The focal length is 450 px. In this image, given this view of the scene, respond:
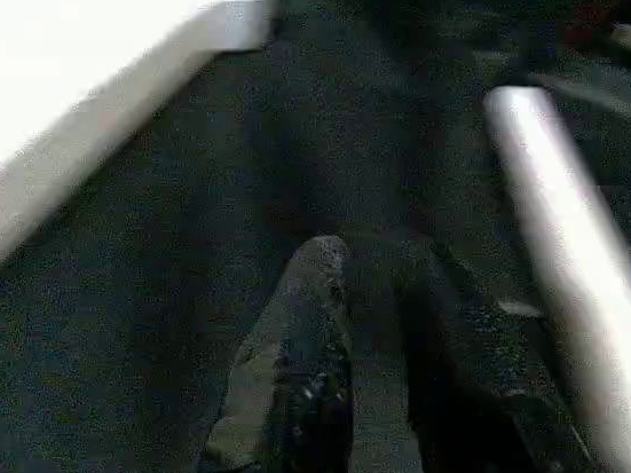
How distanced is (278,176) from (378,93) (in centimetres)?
11.7

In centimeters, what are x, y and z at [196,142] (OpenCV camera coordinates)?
(-6.8, -5.4, 26.2)

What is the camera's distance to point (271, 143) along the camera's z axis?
0.274 m

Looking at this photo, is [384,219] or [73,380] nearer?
[73,380]

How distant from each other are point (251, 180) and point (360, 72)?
143 millimetres

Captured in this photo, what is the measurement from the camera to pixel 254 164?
26.0 cm

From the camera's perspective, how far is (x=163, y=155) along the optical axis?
0.817 ft

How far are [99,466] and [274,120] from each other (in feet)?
0.680

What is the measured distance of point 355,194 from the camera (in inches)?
10.19

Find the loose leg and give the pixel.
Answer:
[565,268]

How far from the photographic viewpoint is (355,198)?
0.841 ft

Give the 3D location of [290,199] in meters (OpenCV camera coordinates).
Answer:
(-0.014, -0.020, 0.248)

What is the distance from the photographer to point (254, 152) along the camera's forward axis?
266mm

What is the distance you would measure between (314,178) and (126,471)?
0.168 metres

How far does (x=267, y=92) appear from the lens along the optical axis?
30.4 cm

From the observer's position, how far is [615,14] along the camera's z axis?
0.440 meters

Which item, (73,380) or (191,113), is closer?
(73,380)
